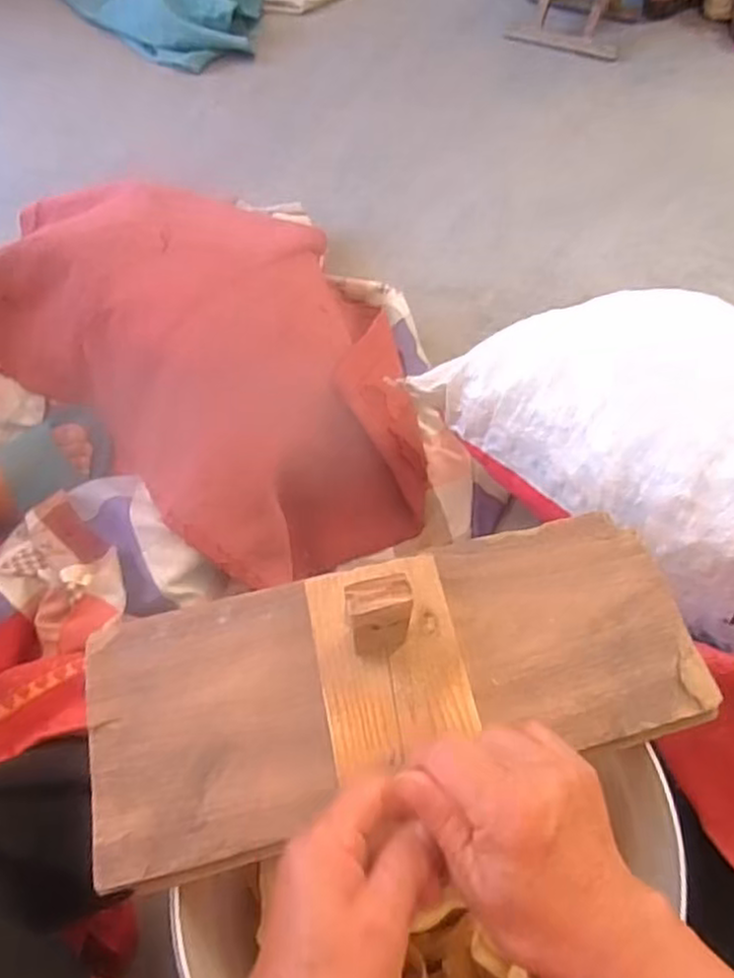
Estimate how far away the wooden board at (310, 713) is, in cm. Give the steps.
Endpoints: (91, 773), (677, 606)
Real size ≈ 38.9 cm
Size in the image = √((677 − 91)² + (773 − 606)²) = 609 px
Focal length ≈ 720 px
Distance from the camera = focal length × real size ÷ size in the image = 720 × 38.9 ÷ 609 = 46.0 cm
